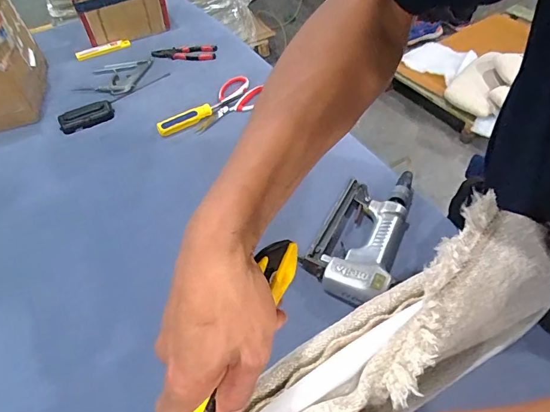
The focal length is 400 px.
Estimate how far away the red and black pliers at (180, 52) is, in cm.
96.4
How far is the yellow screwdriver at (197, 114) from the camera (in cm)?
79.8
